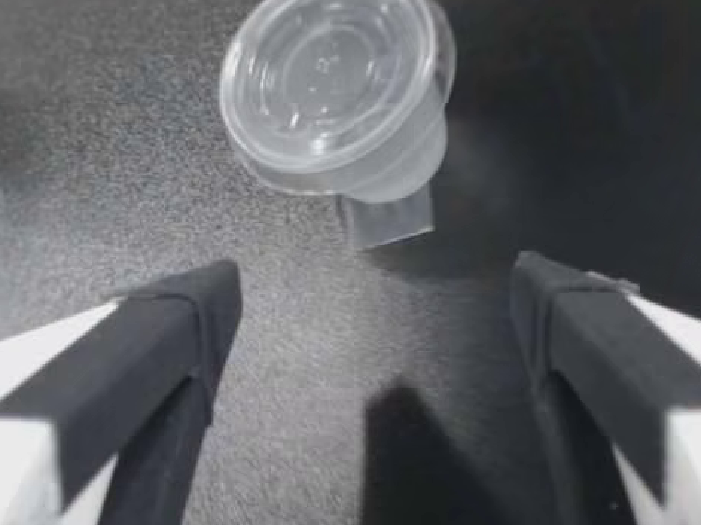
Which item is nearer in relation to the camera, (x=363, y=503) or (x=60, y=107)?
(x=363, y=503)

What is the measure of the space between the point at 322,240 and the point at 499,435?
54 millimetres

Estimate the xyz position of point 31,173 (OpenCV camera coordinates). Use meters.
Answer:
(-0.077, -0.022, 0.231)

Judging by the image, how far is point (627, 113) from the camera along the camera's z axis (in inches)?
6.86

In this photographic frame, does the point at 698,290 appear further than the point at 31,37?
No

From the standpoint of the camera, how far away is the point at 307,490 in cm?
17.3

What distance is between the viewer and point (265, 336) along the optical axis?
7.39 inches

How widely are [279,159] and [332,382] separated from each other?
1.95 inches

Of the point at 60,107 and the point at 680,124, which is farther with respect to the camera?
the point at 60,107

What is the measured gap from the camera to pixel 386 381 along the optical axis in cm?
17.4

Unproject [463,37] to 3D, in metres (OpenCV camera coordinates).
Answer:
(0.023, -0.046, 0.195)

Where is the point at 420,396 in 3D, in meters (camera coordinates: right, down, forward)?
(0.013, 0.024, 0.170)

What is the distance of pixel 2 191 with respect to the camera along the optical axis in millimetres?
233

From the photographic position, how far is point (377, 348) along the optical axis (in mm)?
177

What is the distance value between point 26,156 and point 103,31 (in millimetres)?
37

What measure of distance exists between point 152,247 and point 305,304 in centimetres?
4.2

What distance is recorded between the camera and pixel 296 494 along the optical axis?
0.17 m

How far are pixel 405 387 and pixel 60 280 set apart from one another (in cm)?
8.9

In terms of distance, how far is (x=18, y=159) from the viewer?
234mm

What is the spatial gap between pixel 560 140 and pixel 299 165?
0.06 meters

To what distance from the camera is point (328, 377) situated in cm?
17.9
